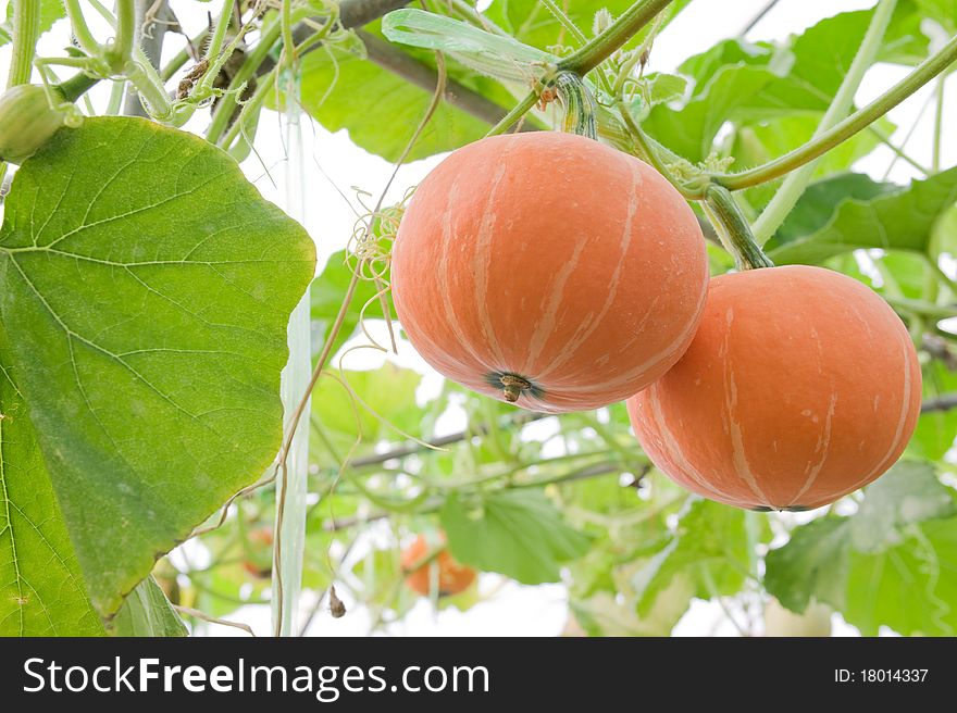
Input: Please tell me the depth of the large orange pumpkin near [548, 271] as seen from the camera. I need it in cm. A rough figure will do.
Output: 79
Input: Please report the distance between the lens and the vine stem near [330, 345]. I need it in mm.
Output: 923
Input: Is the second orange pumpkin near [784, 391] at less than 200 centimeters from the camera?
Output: Yes
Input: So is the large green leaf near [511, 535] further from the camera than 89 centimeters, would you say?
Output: Yes
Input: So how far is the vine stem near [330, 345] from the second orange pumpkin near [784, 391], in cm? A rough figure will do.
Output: 28
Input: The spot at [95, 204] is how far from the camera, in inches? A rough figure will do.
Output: 33
